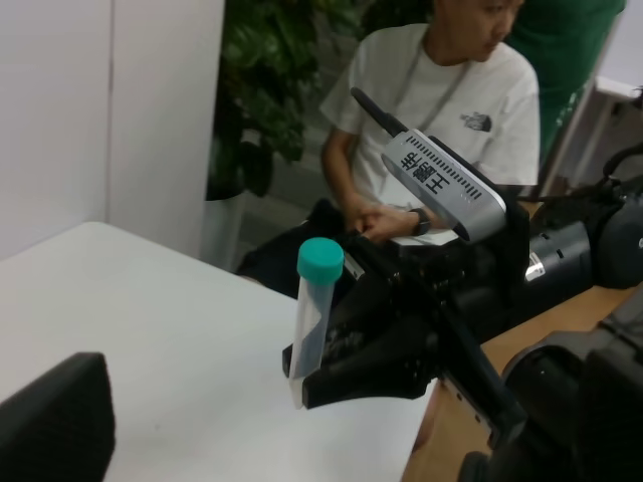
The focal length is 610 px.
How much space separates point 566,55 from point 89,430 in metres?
1.380

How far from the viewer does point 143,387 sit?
62.0 centimetres

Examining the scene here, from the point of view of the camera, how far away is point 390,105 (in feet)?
3.958

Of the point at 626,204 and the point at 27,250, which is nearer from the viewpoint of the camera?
the point at 626,204

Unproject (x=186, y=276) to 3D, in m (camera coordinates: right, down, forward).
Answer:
(-0.190, 0.042, 0.824)

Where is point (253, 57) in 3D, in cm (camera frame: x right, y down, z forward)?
(-13.6, -34.9, 113.7)

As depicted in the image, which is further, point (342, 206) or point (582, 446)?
point (342, 206)

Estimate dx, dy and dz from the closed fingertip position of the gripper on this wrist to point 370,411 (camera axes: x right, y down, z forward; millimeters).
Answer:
(43, 148, 532)

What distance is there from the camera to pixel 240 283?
2.735 feet

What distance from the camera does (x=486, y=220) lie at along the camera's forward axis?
0.324 metres

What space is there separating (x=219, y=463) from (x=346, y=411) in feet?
0.499

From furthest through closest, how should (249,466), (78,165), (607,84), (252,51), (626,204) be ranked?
1. (607,84)
2. (252,51)
3. (78,165)
4. (249,466)
5. (626,204)

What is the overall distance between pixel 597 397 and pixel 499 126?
116.8 cm

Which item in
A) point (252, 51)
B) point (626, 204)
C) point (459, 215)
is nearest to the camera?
point (459, 215)

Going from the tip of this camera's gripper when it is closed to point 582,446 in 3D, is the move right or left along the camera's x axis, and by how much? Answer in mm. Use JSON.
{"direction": "right", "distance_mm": 47}

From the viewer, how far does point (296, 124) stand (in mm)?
1280

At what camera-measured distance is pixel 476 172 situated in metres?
0.339

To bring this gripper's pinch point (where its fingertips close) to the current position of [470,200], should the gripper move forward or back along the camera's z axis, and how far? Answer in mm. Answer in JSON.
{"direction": "forward", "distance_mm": 203}

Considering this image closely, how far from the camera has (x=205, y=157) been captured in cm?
109.1

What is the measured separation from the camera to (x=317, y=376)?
12.96 inches

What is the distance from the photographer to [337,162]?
1303 mm

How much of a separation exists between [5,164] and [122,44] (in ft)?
0.692

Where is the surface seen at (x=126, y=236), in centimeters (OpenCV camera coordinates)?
(-29.1, -1.3, 88.8)

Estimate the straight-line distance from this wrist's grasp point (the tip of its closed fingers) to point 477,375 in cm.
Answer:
21.3

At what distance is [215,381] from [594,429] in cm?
57.0

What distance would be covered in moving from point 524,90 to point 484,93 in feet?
0.278

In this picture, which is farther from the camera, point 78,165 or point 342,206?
point 342,206
